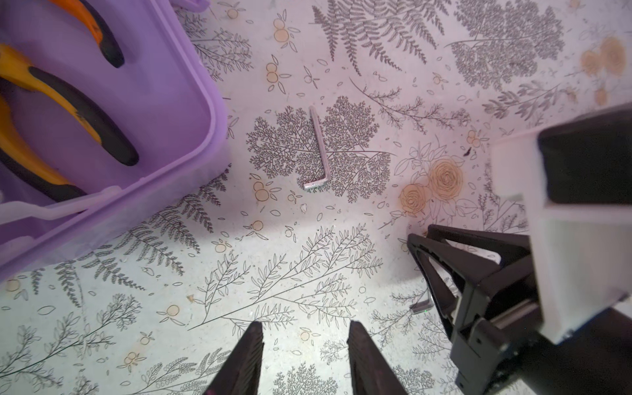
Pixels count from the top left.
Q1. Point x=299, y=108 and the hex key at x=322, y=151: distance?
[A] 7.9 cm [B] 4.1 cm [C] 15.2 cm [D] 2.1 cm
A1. B

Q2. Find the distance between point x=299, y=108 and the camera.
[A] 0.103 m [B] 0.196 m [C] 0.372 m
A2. B

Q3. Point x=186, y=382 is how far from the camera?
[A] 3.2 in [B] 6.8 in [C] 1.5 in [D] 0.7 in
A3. B

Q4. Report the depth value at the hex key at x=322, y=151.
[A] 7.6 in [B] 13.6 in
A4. A

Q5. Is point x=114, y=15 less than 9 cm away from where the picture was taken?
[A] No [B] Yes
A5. A

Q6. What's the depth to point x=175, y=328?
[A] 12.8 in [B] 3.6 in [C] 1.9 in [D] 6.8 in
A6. D

